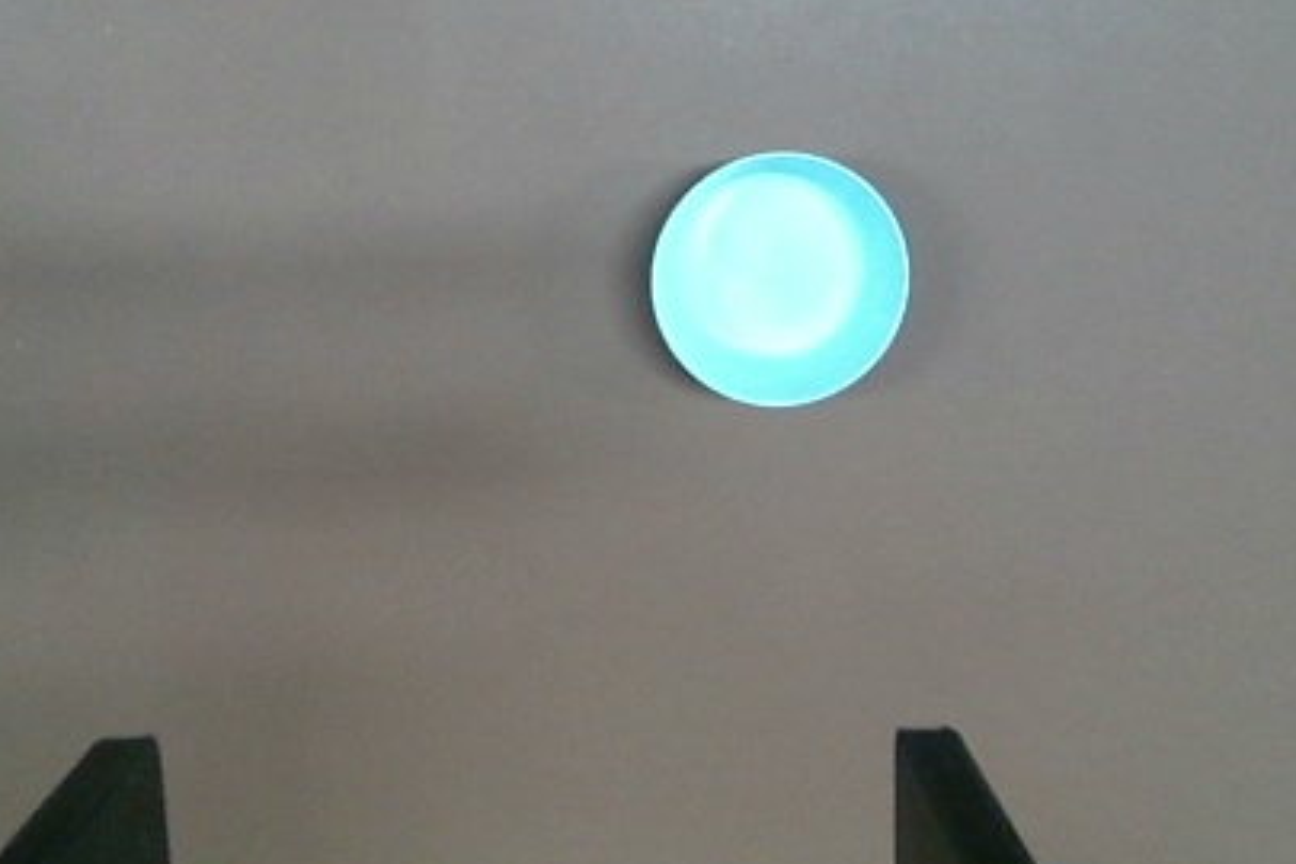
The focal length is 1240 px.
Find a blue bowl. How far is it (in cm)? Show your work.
Pixel: (785, 280)
Opposite edges: (651, 280), (910, 280)
Size in the image = 910 - 651 = 259 px
Real size ≈ 12.1 cm
Distance from the camera = focal length · real size / size in the image = 1240 · 12.1 / 259 = 57.9 cm
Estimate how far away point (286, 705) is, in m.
0.662
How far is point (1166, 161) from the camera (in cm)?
60.2
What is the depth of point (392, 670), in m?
0.658
